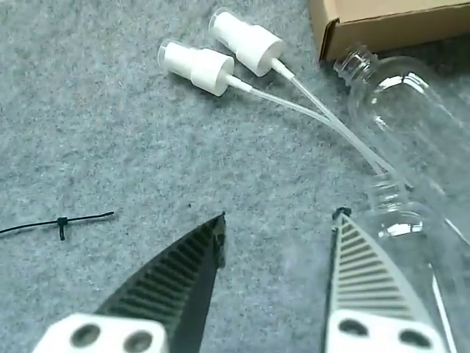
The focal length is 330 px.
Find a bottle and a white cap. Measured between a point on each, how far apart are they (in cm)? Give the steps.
Bottle: pixel (402, 115), depth ≈ 17.9 cm
White cap: pixel (208, 68), depth ≈ 18.3 cm
Difference in the image plane ≈ 10.8 cm
Depth difference = 18.3 - 17.9 = 0.4 cm
Total distance = √(difference in the image plane² + depth difference²) = √(10.8² + 0.4²) = 10.8 cm
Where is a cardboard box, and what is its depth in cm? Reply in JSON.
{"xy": [382, 25], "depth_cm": 15.6}
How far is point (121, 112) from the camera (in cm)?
21.0
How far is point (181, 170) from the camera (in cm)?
20.0
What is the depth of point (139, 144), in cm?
20.6
